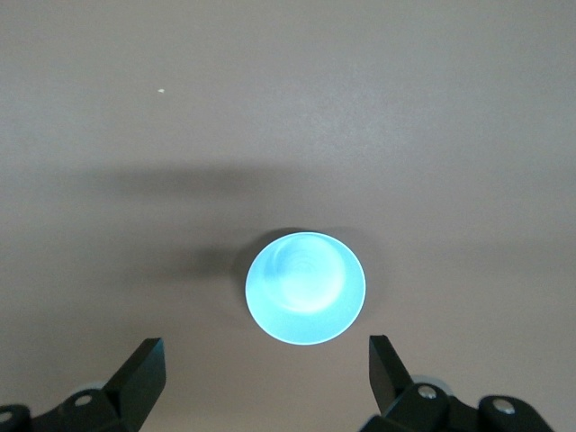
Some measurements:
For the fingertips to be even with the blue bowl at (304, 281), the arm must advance 22.3 cm.
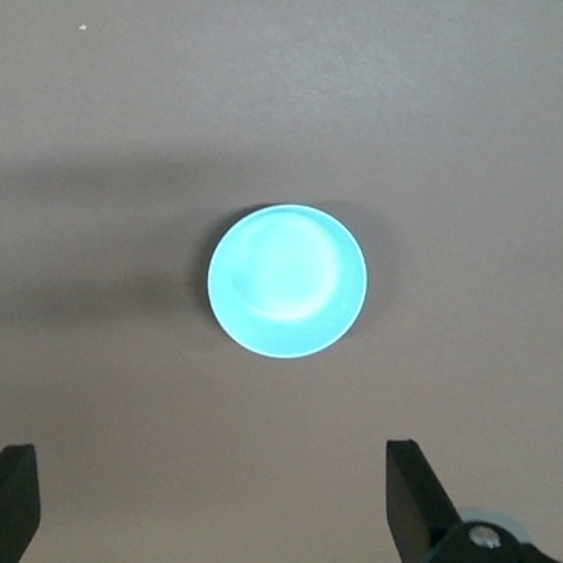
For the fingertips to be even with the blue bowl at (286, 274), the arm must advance 32.5 cm.
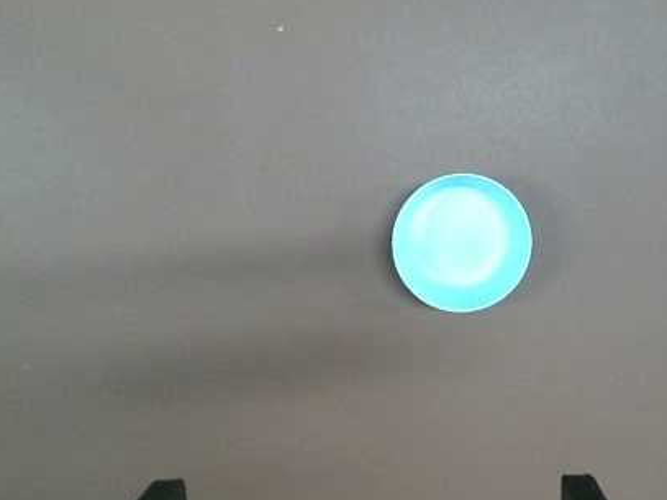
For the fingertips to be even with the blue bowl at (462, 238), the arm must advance 42.5 cm.
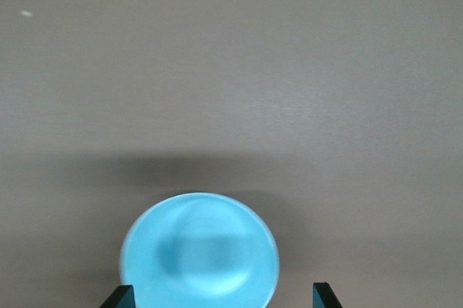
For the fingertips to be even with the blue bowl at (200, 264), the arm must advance 11.8 cm.
